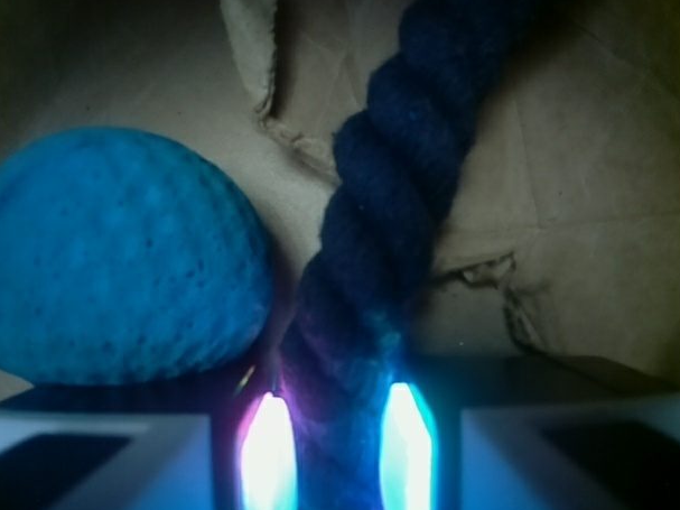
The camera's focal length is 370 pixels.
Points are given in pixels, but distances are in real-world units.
Distance (the spot at (323, 176), the spot at (430, 84)): 2.3 centimeters
the spot at (266, 182) depth estimate: 6.6 centimeters
lens-to-spot at (28, 29) distance: 6.2 centimeters
the spot at (323, 176) camera depth: 6.6 centimeters
